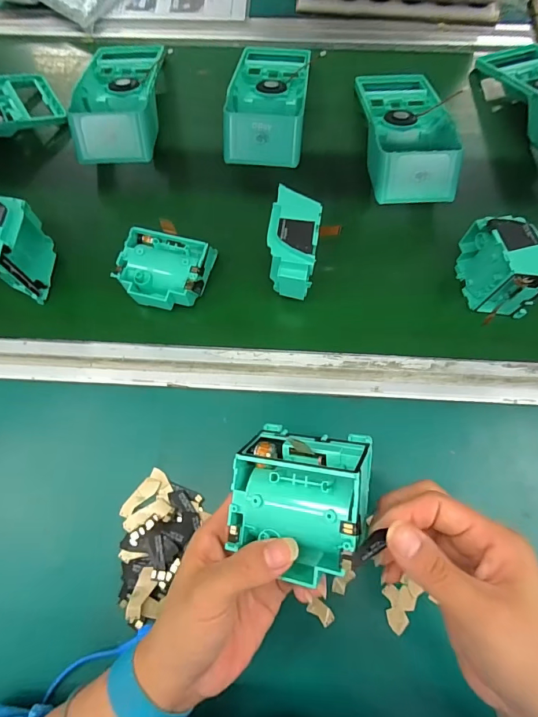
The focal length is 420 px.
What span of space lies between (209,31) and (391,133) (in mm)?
282

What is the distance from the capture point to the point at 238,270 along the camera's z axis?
1.343 ft

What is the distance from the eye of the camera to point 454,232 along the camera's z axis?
42.4 centimetres

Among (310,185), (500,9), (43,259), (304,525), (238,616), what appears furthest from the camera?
(500,9)

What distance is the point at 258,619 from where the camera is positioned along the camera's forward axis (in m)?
0.26

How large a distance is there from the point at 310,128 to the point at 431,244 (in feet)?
0.63

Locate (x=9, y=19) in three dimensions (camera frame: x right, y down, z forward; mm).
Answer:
(-335, -437, 537)

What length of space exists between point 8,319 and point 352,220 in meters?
0.37

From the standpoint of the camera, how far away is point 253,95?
462mm

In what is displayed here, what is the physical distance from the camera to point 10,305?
0.43 meters

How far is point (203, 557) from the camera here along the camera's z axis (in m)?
0.25

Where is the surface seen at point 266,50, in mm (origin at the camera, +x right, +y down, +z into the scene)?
(-2, -370, 500)

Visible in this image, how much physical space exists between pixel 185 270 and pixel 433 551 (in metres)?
0.28

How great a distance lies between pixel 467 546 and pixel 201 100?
52.6 cm

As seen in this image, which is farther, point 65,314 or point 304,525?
point 65,314

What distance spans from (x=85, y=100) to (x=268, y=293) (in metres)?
0.30

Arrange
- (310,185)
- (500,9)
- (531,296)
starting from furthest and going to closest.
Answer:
(500,9) → (310,185) → (531,296)

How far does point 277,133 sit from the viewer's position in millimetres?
413

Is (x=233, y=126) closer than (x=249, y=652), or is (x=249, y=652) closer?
(x=249, y=652)

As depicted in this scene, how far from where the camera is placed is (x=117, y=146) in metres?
0.42

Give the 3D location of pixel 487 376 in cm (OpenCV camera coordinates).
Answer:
(19.3, 1.6, 36.7)

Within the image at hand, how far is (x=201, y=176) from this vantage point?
0.46 metres
